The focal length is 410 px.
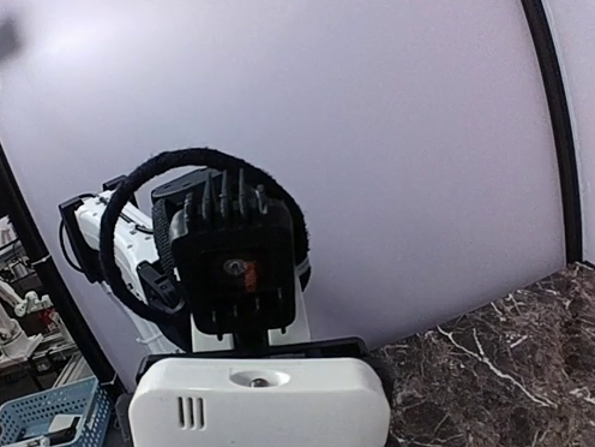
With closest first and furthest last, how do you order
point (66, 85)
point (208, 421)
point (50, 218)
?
point (208, 421) → point (66, 85) → point (50, 218)

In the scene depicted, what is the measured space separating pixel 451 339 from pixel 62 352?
1068 mm

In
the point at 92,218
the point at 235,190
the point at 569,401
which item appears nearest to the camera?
the point at 235,190

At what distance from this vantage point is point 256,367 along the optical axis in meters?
0.086

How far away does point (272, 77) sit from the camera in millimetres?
618

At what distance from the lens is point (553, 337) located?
1.873 feet

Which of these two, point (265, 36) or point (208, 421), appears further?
point (265, 36)

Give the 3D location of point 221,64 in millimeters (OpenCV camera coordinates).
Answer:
(-115, -250, 603)

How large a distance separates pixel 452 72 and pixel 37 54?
27.97 inches

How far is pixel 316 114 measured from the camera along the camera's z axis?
25.30 inches

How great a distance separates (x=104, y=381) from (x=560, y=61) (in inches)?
43.13

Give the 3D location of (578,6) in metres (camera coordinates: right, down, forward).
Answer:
(0.489, -0.372, 0.530)

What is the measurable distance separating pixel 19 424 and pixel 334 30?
1.031 m

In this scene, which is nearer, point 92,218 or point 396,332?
point 92,218

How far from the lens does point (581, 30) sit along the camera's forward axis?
0.552m

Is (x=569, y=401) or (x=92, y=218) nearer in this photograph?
(x=92, y=218)

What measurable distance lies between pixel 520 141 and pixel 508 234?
0.604 feet

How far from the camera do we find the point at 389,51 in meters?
0.632

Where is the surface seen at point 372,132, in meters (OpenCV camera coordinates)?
(0.125, -0.149, 0.663)

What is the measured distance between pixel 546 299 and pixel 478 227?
0.191 m

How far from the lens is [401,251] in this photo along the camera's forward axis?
720 millimetres

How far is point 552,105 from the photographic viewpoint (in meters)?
0.686

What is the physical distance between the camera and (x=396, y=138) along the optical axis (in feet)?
2.202
